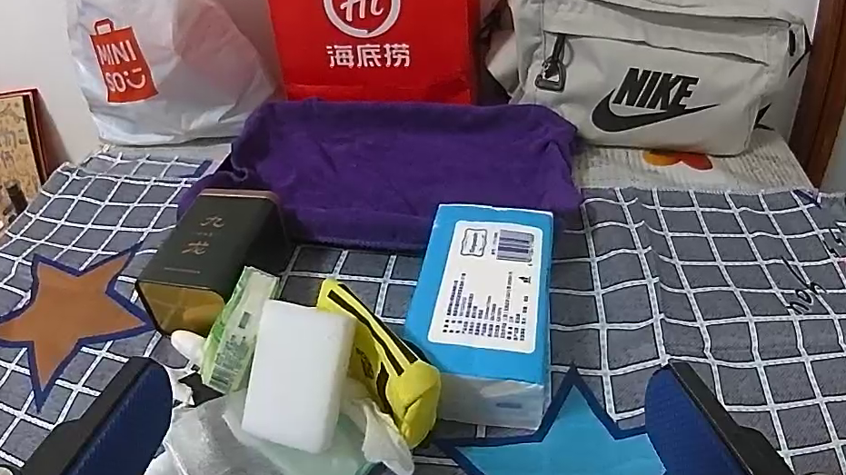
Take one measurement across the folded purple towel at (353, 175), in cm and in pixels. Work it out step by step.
Actual size ≈ 34.6 cm
Edges: (214, 172), (573, 181)
Size in pixels = √((573 - 214)² + (181 - 172)²) = 359 px
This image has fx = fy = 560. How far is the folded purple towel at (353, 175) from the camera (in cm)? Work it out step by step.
Depth = focal length · actual size / size in pixels = 560 · 34.6 / 359 = 54.0 cm
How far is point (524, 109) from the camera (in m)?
0.59
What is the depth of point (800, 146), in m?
0.68
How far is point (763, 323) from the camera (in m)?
0.36
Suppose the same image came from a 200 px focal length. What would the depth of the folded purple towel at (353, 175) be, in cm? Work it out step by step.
Depth = focal length · actual size / size in pixels = 200 · 34.6 / 359 = 19.3 cm
